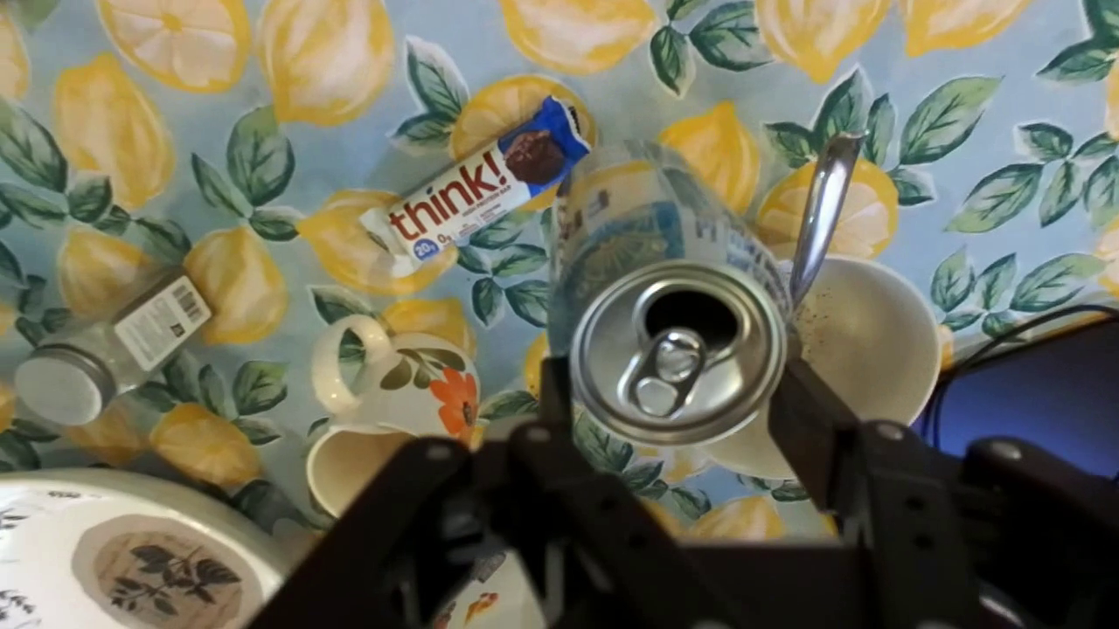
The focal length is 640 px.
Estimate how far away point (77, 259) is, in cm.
39.9
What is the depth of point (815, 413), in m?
0.140
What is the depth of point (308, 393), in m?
0.442
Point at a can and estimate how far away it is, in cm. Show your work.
Position in the image: (670, 291)
Opposite edges: (551, 287), (789, 302)
Apparent size = sqrt((789 - 551)^2 + (302 - 287)^2) = 238 px
True size: about 6.0 cm
Distance = focal length * true size / apparent size = 640 * 6.0 / 238 = 16.1 cm
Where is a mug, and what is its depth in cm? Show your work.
Position in the image: (409, 400)
Opposite edges: (332, 415), (475, 422)
Apparent size = sqrt((475 - 332)^2 + (422 - 415)^2) = 143 px
True size: about 8.2 cm
Distance = focal length * true size / apparent size = 640 * 8.2 / 143 = 36.7 cm
